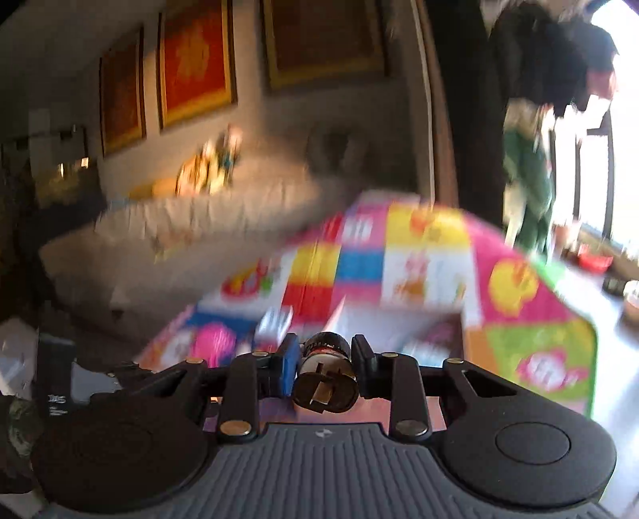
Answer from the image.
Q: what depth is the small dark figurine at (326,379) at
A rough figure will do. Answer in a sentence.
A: The distance from the camera to the small dark figurine at (326,379) is 0.12 metres.
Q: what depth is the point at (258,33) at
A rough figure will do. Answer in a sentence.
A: The distance from the camera to the point at (258,33) is 1.37 metres.
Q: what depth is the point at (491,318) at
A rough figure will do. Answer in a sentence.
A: The distance from the camera to the point at (491,318) is 0.50 metres.
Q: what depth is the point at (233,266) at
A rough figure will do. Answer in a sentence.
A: The distance from the camera to the point at (233,266) is 1.15 metres.
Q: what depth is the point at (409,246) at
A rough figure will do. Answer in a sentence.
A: The distance from the camera to the point at (409,246) is 0.65 metres.
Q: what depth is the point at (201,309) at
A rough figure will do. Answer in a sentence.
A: The distance from the camera to the point at (201,309) is 0.62 metres.
